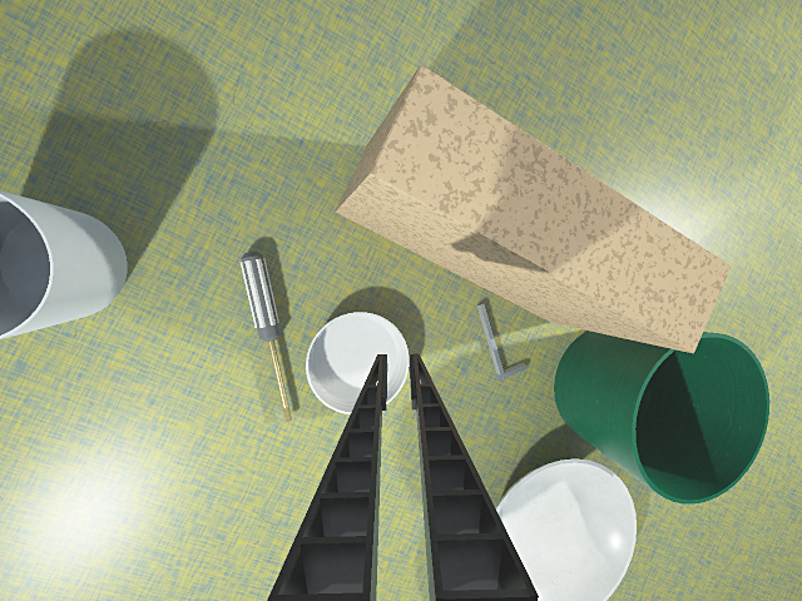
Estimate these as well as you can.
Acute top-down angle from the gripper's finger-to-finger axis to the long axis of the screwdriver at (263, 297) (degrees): 80
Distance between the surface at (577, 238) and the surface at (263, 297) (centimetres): 18.0
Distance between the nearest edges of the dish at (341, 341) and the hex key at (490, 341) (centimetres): 6.3
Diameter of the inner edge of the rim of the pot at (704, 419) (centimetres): 10.4
